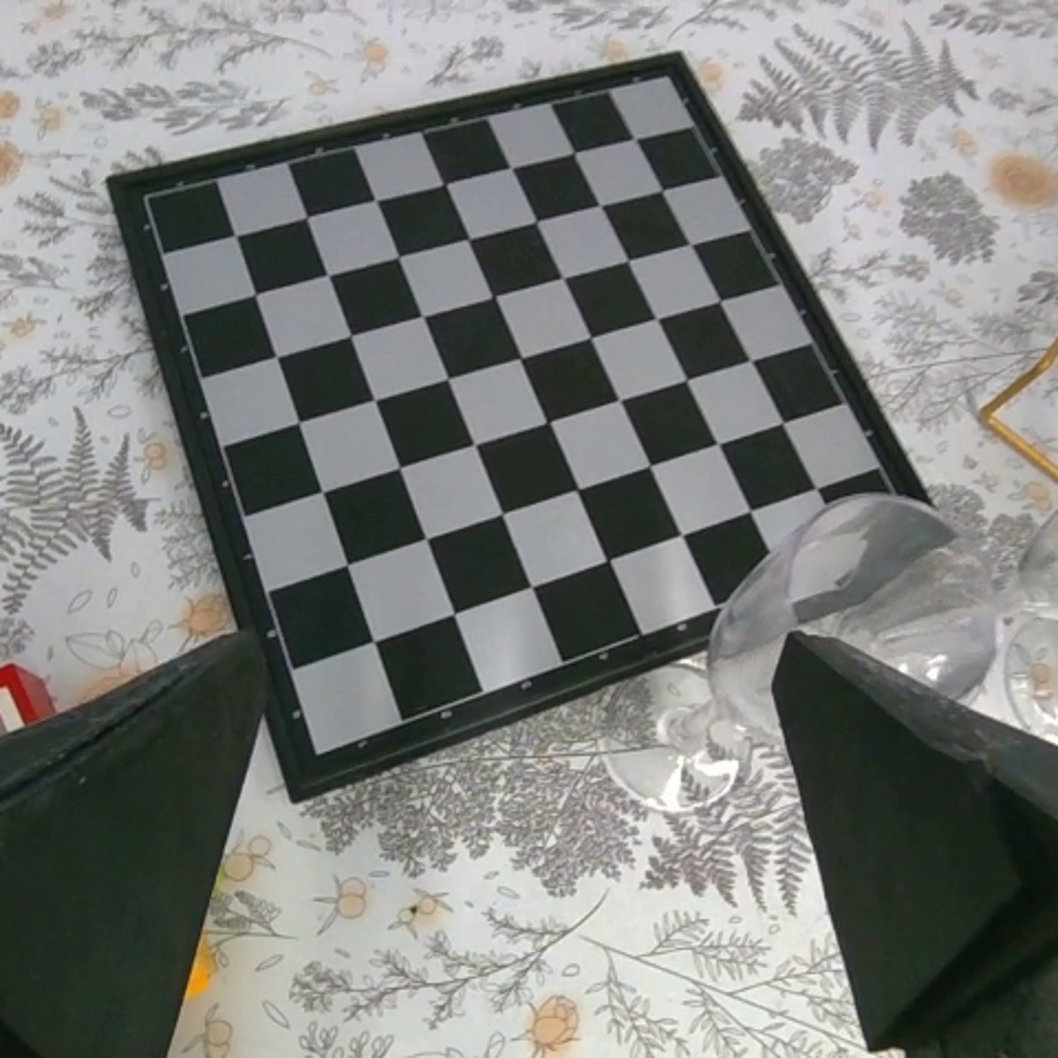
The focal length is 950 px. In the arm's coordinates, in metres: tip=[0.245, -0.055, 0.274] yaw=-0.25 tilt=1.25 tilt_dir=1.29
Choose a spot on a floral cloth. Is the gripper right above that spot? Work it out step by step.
Floral cloth: at (468, 913)
Going straight down, the gripper lands at: (451, 818)
Gap right in the picture ≈ 0.007 m
Gap up in the picture ≈ -0.037 m
Picture right, in the arm's axes = (cos(yaw), sin(yaw)) = (cos(-0.25), sin(-0.25)) = (0.969, -0.247)
Picture up, in the arm's axes = (-sin(yaw), cos(yaw)) = (0.247, 0.969)
Move = gap right × picture right + gap up × picture up = 0.007 × (0.969, -0.247) + (-0.037) × (0.247, 0.969) = (-0.002, -0.038) m
New position = tip + move = (0.245, -0.055) + (-0.002, -0.038) = (0.243, -0.093) m
Length of the move = √((-0.002)² + (-0.038)²) = 0.038 m
Lined up (within 0.02 m)? 0.038 ≥ 0.02, so no
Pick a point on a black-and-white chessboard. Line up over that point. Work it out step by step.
Black-and-white chessboard: at (527, 408)
Going straight down, the gripper lands at: (451, 818)
Gap right in the picture ≈ 0.028 m
Gap up in the picture ≈ 0.181 m
Picture right, in the arm's axes = (cos(yaw), sin(yaw)) = (cos(-0.25), sin(-0.25)) = (0.969, -0.247)
Picture up, in the arm's axes = (-sin(yaw), cos(yaw)) = (0.247, 0.969)
Move = gap right × picture right + gap up × picture up = 0.028 × (0.969, -0.247) + 0.181 × (0.247, 0.969) = (0.072, 0.168) m
New position = tip + move = (0.245, -0.055) + (0.072, 0.168) = (0.317, 0.113) m
Length of the move = √(0.072² + 0.168²) = 0.183 m
Lined up before moving (within 0.02 m)? 0.183 ≥ 0.02, so no
